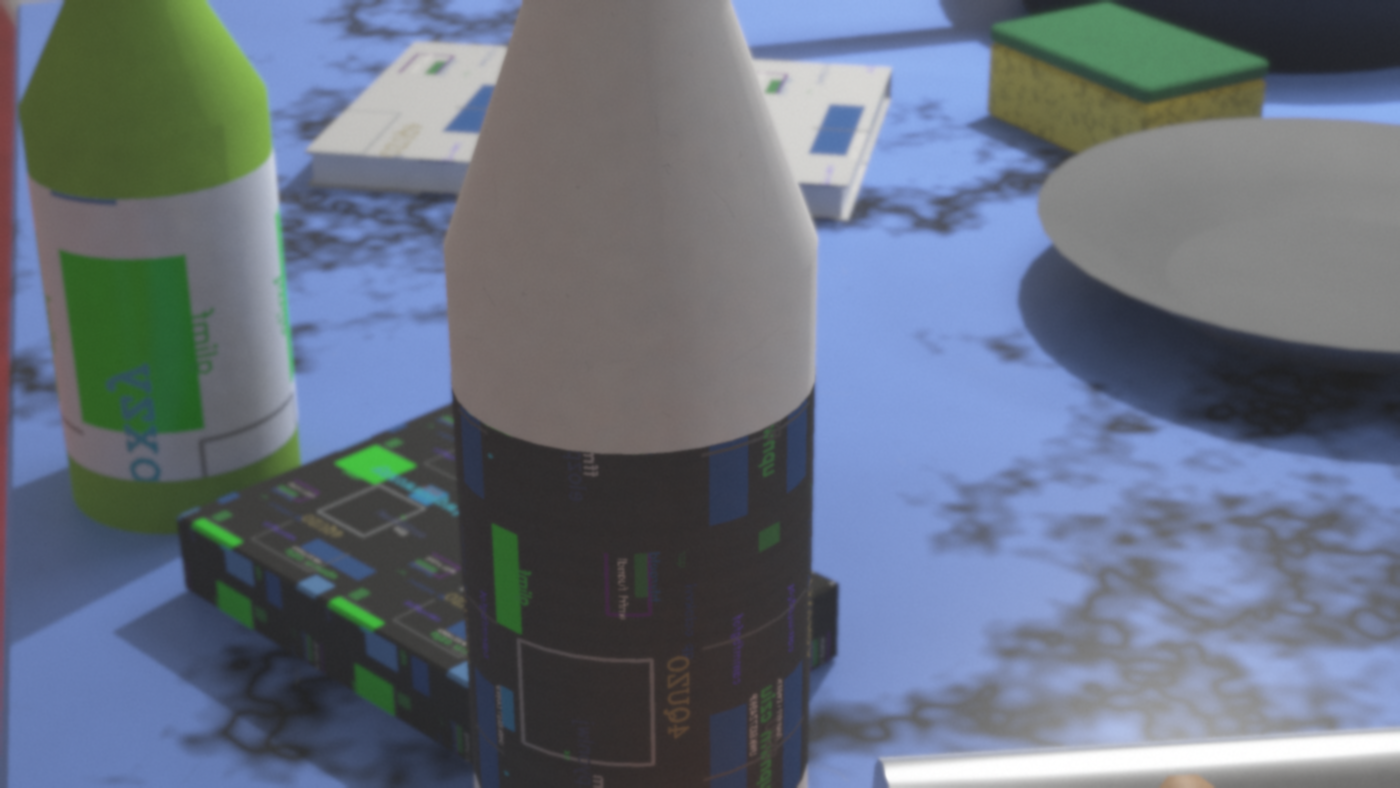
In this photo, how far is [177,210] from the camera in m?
0.526

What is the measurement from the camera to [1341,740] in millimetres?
434

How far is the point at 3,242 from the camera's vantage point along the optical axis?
111.93 inches

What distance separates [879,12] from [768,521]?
624 mm

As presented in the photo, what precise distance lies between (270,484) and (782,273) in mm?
227

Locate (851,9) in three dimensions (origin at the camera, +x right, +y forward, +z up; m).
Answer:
(0.064, 0.962, 0.162)

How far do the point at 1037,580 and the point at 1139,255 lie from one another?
18.9 cm

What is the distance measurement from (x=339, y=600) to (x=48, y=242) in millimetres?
118

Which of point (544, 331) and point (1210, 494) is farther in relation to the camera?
point (1210, 494)

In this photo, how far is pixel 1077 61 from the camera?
78.7cm

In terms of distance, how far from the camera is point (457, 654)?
47.4 cm

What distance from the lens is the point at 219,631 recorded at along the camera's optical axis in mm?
521

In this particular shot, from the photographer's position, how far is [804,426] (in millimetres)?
368

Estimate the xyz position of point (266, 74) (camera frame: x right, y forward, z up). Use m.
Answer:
(-0.168, 0.887, 0.124)

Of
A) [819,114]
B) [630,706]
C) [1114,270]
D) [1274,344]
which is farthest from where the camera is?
[819,114]

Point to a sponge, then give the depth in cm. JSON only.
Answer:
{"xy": [1114, 76], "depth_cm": 77.2}

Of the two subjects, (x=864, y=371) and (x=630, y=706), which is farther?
(x=864, y=371)

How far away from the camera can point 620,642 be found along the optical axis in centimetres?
36.4
